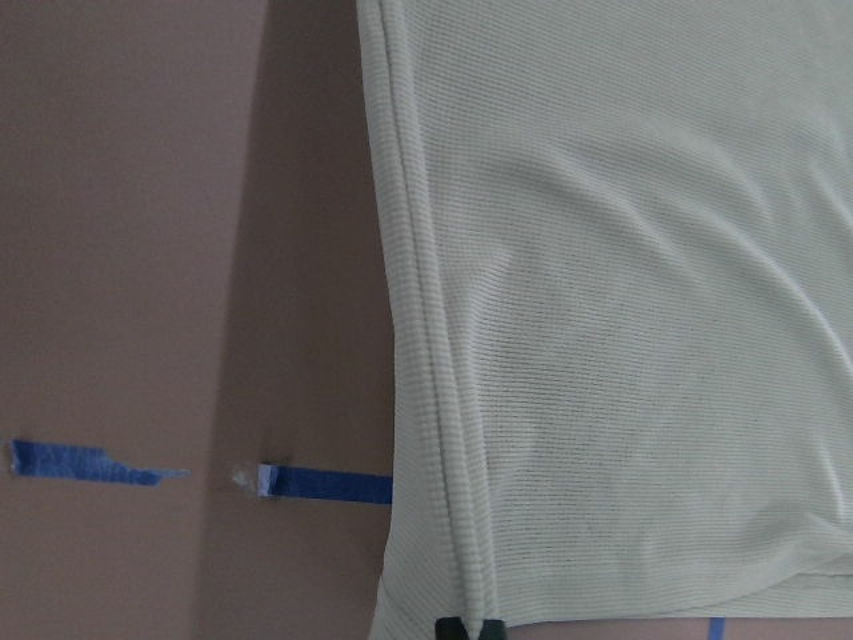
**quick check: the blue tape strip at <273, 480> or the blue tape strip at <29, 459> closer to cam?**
It's the blue tape strip at <29, 459>.

